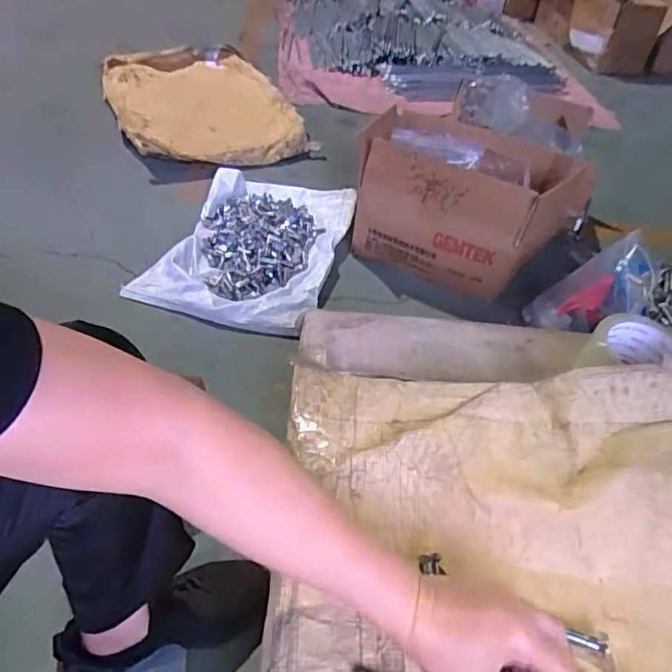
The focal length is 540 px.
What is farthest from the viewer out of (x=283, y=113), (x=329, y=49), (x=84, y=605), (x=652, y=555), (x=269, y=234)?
(x=329, y=49)

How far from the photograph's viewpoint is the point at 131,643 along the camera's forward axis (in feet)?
1.88

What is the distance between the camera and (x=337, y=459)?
0.48m

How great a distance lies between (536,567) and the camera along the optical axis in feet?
1.48

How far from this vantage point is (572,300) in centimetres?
103.4

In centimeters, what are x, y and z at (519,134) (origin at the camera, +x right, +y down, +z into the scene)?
(41.9, -45.9, 123.6)

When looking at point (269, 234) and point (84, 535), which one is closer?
point (84, 535)

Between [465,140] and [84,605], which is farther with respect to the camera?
[465,140]

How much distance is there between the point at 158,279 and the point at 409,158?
564 millimetres

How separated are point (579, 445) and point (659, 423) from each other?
0.09m

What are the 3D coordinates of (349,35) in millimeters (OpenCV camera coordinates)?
(60, -1308, 2361)

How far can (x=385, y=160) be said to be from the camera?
1.09 meters

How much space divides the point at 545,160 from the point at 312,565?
108.4 centimetres

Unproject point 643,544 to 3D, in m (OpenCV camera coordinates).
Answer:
(0.256, 0.173, 0.451)

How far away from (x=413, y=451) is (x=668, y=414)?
253 millimetres

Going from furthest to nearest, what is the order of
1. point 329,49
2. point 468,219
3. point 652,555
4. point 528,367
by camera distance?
point 329,49, point 468,219, point 528,367, point 652,555

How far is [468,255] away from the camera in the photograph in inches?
43.84

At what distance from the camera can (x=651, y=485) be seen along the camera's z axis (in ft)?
1.50

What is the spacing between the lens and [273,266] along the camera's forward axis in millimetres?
1164

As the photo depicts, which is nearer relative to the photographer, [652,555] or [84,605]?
[652,555]

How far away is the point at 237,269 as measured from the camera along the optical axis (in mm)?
1153

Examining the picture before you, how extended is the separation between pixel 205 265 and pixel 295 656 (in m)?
0.94

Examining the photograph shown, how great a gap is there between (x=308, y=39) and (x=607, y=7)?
1308mm
